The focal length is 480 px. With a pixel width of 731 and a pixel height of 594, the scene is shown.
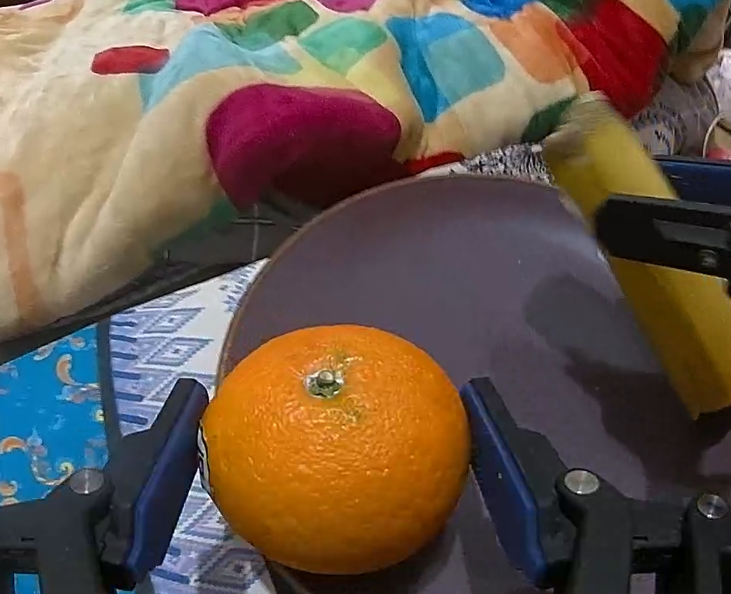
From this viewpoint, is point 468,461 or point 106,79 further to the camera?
point 106,79

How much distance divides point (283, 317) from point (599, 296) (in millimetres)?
128

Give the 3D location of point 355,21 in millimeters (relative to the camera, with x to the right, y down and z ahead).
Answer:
(-8, -285, 439)

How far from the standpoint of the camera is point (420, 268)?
0.19 metres

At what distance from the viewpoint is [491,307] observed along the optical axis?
184 mm

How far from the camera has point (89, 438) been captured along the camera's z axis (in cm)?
15.6

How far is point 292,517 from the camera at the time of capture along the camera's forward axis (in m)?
0.08

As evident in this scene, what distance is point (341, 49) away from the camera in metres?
0.42

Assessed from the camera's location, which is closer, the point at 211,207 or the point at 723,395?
the point at 723,395

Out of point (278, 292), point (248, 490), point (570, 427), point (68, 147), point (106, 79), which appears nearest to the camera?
point (248, 490)

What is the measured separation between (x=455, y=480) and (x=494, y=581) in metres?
0.05

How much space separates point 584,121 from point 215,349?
15.5cm

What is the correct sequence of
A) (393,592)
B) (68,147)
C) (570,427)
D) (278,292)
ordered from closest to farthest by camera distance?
(393,592) → (570,427) → (278,292) → (68,147)

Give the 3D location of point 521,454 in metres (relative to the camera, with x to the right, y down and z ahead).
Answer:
(0.030, 0.031, 0.086)

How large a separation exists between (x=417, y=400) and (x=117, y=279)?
0.975ft

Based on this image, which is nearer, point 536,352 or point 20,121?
point 536,352

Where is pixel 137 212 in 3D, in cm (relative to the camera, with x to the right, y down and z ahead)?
(-16.2, -5.9, 30.9)

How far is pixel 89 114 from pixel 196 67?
10.6cm

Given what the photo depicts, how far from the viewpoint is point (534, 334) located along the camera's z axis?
6.90 inches

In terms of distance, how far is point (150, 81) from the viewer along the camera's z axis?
38.4cm

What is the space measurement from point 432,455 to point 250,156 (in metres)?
0.28

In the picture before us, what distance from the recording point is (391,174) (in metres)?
0.39

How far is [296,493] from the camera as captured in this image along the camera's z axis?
8.3 cm
